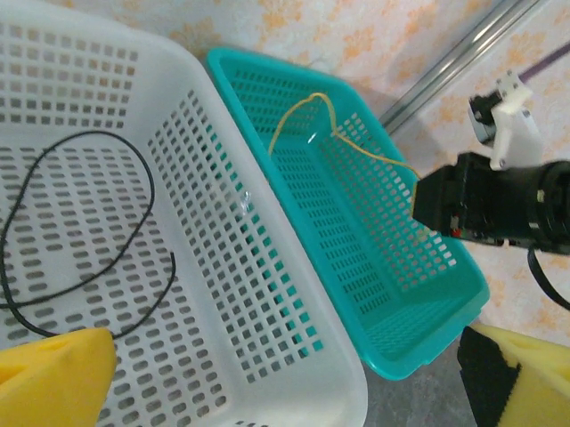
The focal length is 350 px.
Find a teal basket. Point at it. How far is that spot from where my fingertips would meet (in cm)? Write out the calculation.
Where the fingertips would meet: at (285, 343), depth ≈ 9.4 cm
Teal basket: at (404, 286), depth ≈ 46.6 cm
Ahead = object depth − fingertip depth = 46.6 − 9.4 = 37.2 cm
Right of the fingertips ≈ 16.4 cm
Down from the fingertips ≈ 6.2 cm
Total distance = √(ahead² + right² + down²) = √(37.2² + 16.4² + 6.2²) = 41.1 cm
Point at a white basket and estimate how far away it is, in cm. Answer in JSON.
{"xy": [246, 346], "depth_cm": 27.7}
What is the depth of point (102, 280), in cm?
26.6
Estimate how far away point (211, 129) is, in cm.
30.0
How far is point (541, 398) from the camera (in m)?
0.065
